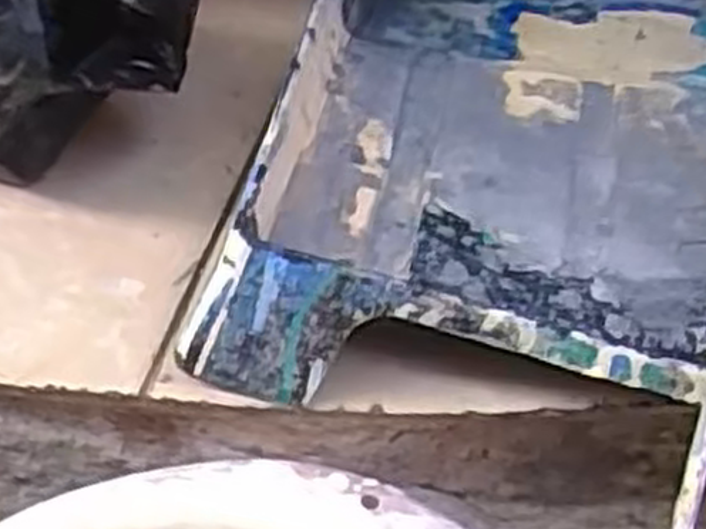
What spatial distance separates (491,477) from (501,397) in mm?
66

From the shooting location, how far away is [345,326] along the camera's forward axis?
43.3cm

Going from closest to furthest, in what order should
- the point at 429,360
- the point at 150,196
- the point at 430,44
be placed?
the point at 429,360 < the point at 150,196 < the point at 430,44

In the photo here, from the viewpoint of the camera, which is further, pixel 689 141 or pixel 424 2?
pixel 424 2

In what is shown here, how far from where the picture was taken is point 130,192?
554mm

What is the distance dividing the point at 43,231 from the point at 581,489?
0.923 ft

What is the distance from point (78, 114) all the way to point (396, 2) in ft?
0.710

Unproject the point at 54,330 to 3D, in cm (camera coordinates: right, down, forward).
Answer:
(-13.3, 3.0, 48.6)

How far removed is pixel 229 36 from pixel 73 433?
266mm

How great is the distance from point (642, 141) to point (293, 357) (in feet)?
0.729

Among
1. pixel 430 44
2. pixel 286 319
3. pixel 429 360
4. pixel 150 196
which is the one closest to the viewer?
pixel 286 319

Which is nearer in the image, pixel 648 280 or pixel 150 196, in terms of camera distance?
pixel 648 280

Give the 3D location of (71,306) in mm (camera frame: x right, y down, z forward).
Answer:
(-128, 19, 497)

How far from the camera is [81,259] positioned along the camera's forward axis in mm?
518

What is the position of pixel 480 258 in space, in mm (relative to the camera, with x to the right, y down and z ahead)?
(54, -3, 484)

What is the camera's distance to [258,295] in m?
0.432

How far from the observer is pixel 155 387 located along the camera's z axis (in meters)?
0.465

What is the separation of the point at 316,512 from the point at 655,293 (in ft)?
0.562

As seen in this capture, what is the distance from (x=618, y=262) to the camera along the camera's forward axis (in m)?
0.495

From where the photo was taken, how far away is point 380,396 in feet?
1.517

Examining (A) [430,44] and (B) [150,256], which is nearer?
(B) [150,256]

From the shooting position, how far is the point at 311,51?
524mm

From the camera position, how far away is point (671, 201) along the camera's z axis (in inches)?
20.79
